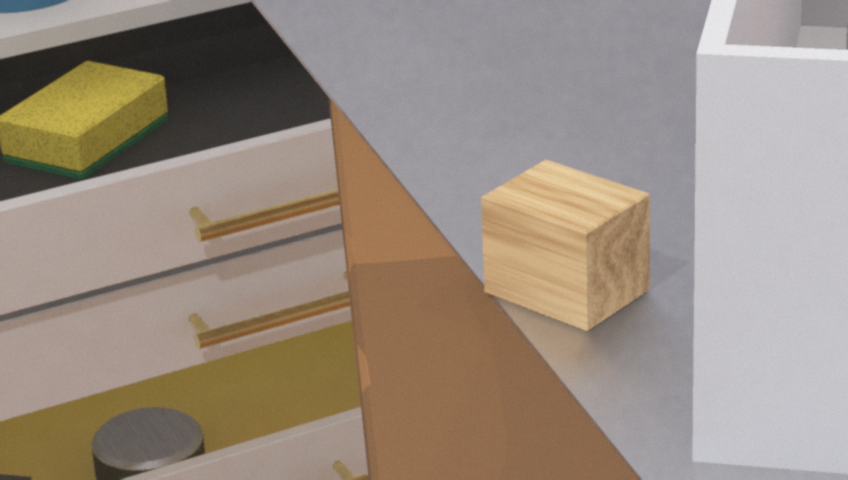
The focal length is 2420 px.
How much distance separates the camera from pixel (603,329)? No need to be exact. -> 28 inches
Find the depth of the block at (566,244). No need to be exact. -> 28 inches
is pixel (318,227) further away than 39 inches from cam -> yes
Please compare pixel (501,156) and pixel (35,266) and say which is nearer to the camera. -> pixel (501,156)
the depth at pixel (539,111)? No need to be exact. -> 34 inches
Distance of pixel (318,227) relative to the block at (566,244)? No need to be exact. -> 36 inches
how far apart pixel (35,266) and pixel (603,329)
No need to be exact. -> 34 inches
